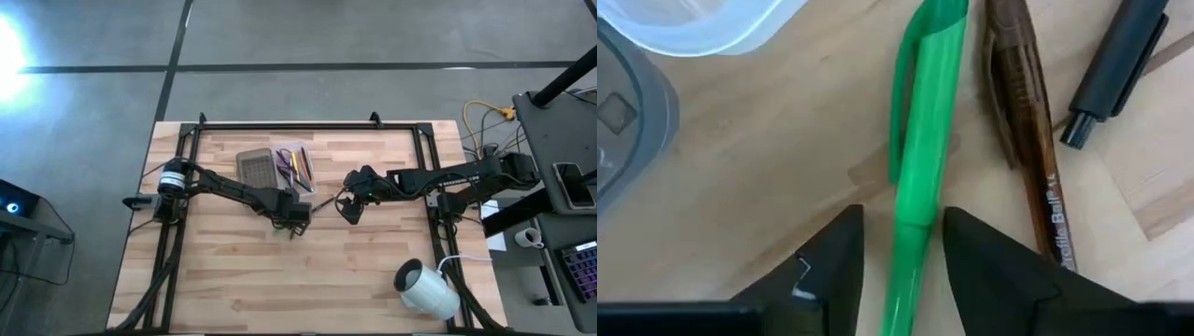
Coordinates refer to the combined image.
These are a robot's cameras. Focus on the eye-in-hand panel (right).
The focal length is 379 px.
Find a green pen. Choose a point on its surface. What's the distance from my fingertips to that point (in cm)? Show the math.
Where the fingertips would meet: at (904, 223), depth ≈ 11.0 cm
Green pen: at (919, 165), depth ≈ 9.9 cm
Forward = object depth − fingertip depth = 9.9 − 11.0 = -1.1 cm
Right of the fingertips ≈ 0.3 cm
Down from the fingertips ≈ -1.7 cm
Straight-line distance = √(forward² + right² + down²) = √((-1.1)² + 0.3² + (-1.7)²) = 2.0 cm
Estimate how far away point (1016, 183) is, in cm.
10.7
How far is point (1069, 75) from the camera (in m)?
0.10
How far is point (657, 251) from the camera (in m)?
0.11
